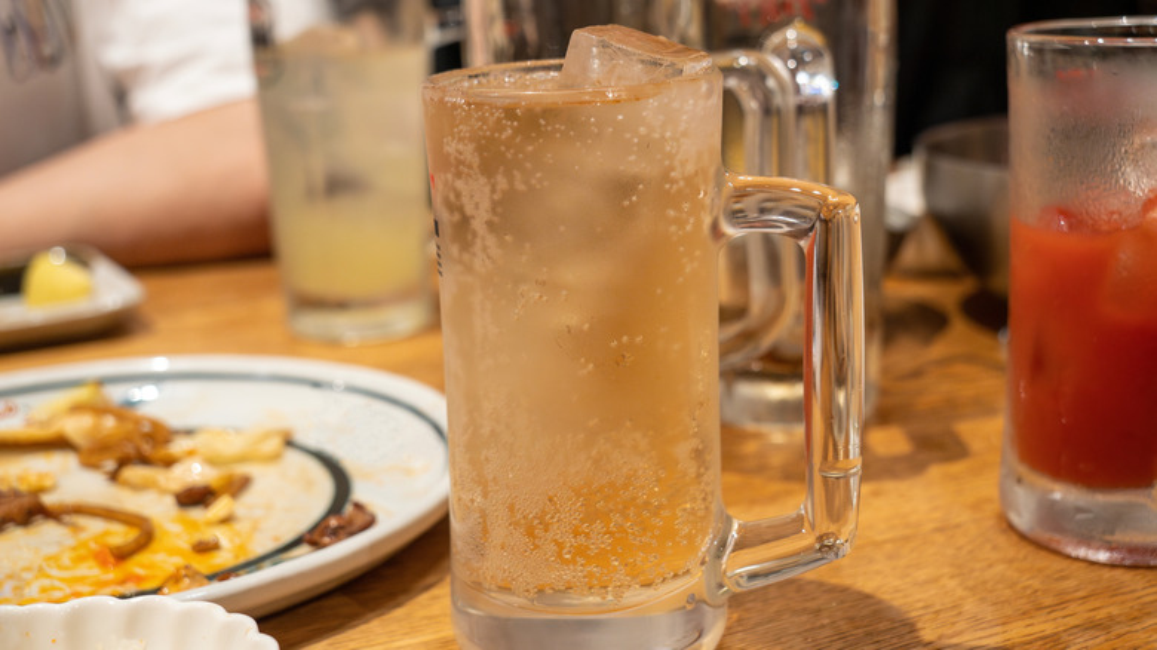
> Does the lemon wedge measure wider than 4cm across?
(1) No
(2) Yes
1
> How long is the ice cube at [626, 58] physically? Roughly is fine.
4cm
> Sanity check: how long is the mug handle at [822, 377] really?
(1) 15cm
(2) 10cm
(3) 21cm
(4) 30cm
2
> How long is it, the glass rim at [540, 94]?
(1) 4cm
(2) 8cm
2
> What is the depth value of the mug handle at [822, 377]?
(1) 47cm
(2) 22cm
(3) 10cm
1
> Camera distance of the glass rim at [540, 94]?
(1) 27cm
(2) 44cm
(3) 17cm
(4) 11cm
2
